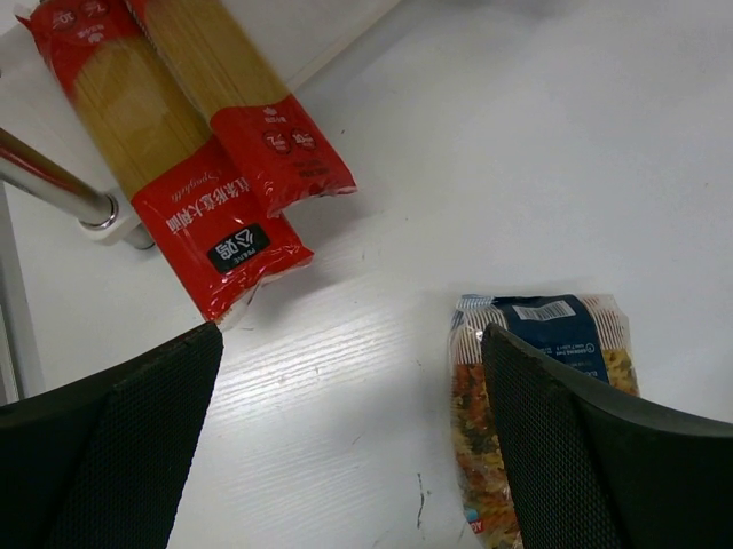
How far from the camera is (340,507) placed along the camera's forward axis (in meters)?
0.353

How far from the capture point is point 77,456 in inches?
2.96

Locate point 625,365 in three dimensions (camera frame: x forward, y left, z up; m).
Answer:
(0.322, -0.187, -0.063)

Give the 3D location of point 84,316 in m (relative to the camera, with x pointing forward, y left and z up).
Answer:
(0.389, 0.247, -0.033)

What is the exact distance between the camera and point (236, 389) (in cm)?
37.4

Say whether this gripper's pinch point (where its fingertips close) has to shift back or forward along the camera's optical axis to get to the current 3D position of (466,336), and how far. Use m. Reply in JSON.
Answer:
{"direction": "forward", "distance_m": 0.178}

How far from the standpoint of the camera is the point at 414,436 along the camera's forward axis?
1.192ft

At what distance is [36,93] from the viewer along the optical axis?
13.53 inches

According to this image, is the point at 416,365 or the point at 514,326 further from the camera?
the point at 416,365

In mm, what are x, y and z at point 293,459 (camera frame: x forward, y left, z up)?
(362, 59, -146)

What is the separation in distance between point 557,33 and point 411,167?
0.663 feet

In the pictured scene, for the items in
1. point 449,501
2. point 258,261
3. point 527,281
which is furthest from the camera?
point 527,281

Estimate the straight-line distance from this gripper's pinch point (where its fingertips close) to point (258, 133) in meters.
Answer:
0.192

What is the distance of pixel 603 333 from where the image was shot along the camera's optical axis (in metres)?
0.322

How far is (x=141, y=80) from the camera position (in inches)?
12.73

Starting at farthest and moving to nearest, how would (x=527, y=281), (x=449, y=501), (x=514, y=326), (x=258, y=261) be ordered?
(x=527, y=281) > (x=449, y=501) > (x=514, y=326) > (x=258, y=261)

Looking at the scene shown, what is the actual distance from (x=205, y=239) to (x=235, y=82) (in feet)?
0.360

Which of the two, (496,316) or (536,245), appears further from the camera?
(536,245)

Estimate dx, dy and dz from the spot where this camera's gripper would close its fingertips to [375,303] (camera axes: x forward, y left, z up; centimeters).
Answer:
(23.6, -1.3, -0.5)

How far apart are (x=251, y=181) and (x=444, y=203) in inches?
7.35

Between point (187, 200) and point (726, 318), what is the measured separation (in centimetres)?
44.2

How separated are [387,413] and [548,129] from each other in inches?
11.60

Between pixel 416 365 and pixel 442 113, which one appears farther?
pixel 442 113

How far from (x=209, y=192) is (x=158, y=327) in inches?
5.77

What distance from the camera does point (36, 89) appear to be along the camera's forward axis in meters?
0.344

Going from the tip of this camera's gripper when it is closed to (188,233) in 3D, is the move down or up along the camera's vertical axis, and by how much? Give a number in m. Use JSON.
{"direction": "up", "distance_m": 0.047}

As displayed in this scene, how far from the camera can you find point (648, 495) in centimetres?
6.0
